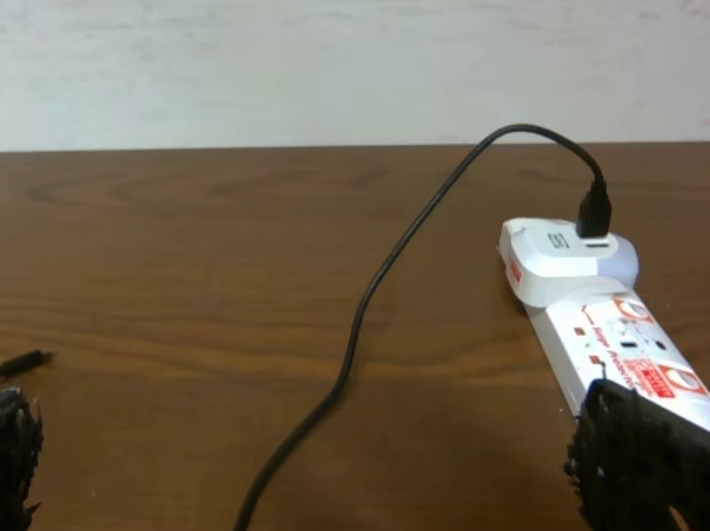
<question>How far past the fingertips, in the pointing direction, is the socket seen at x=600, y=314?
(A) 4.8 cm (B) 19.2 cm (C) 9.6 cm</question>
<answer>B</answer>
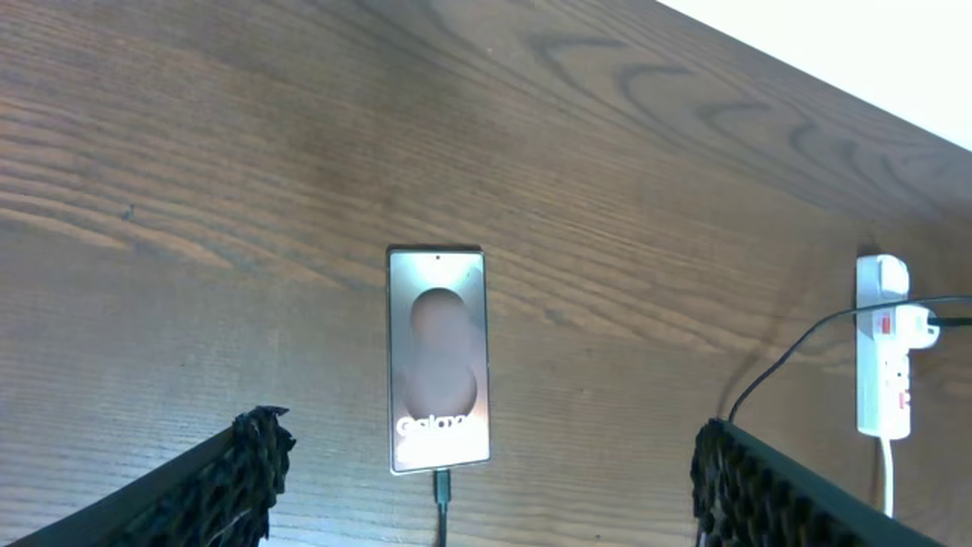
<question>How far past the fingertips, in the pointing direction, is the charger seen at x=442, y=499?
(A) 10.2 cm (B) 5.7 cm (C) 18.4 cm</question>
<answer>C</answer>
